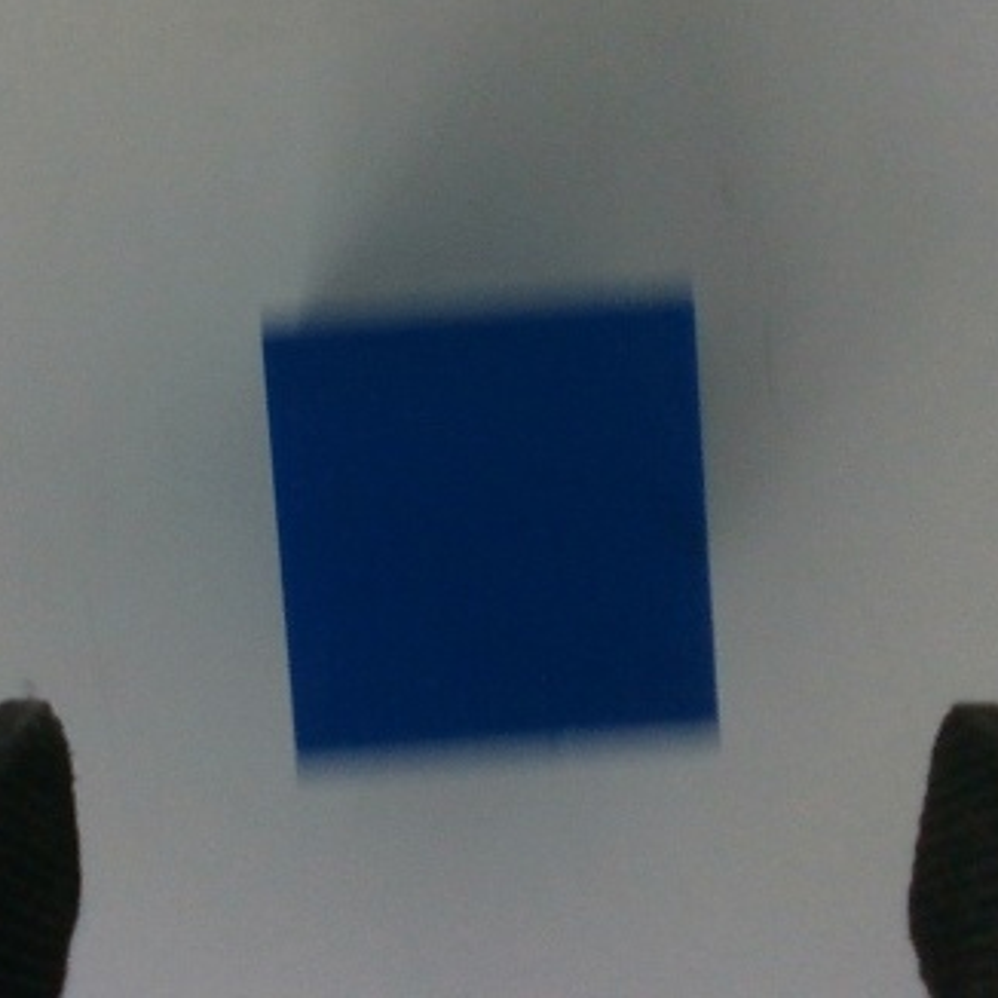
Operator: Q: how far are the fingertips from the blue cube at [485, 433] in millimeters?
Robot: 47
